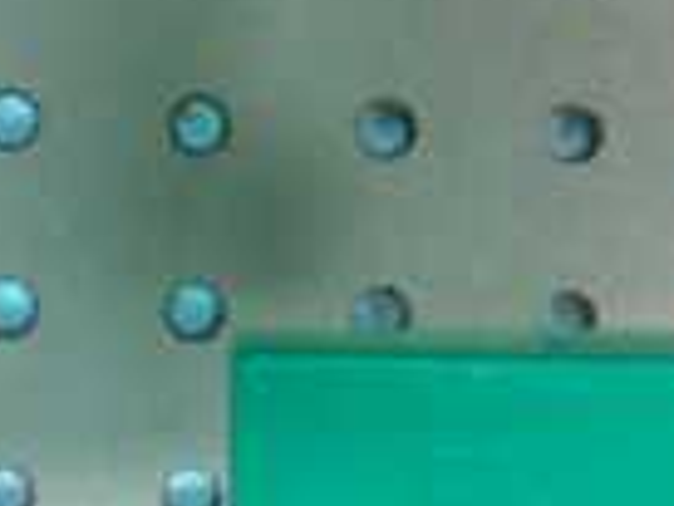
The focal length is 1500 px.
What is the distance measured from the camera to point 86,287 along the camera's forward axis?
201 mm

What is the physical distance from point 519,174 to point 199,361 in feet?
0.165

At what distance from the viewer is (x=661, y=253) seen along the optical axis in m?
0.211

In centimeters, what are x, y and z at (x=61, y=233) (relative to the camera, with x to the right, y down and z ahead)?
(-3.7, -0.3, 20.0)

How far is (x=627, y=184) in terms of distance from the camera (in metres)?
0.210

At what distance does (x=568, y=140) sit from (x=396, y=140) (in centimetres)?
2.4

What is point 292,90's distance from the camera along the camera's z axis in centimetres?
20.3

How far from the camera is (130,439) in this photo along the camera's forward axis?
0.203 m

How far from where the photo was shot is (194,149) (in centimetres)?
20.2

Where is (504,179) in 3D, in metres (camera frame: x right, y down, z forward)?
(0.023, -0.010, 0.207)

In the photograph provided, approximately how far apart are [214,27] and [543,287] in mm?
57

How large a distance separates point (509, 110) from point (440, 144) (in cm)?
1.0

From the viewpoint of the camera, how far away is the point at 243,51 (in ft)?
0.661

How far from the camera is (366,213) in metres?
0.205

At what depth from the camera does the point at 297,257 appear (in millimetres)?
204

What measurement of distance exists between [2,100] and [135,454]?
0.168 feet

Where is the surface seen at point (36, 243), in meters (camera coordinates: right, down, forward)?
(-0.040, -0.001, 0.199)

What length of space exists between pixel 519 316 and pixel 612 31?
0.041 metres
